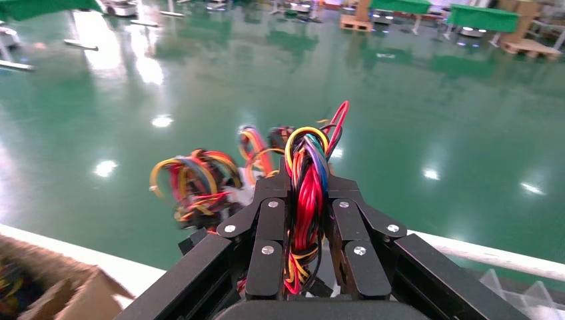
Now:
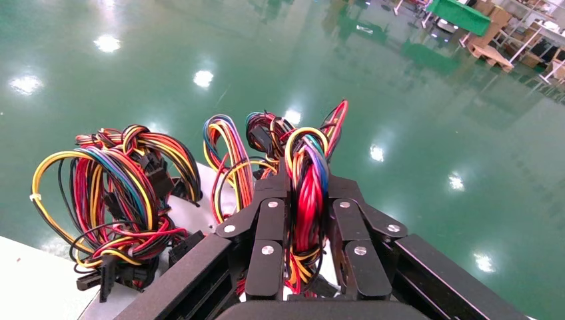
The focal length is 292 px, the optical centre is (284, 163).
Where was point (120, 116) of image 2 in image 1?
hidden
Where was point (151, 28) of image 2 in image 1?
[197, 99]
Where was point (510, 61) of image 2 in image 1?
[555, 48]
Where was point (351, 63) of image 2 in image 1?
[379, 89]
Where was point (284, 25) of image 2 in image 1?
[309, 70]
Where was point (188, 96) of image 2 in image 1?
[234, 148]
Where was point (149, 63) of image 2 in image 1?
[199, 127]
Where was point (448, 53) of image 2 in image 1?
[481, 56]
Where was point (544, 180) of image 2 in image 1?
out of view
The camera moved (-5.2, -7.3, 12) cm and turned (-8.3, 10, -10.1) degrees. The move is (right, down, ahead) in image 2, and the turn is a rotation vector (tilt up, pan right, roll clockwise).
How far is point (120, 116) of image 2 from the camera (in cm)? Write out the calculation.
Match in image 1: hidden, so can't triangulate
Depth by eye ~ 159.6 cm
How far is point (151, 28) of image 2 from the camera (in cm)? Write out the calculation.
Match in image 1: (197, 99)
Lens distortion: small
Without the rotation = (197, 99) rotated by (8.3, -10, 10.1) degrees = (151, 26)
Disparity in y = 26 - 28 = -2 px, too small to triangulate
Depth by eye ~ 232.2 cm
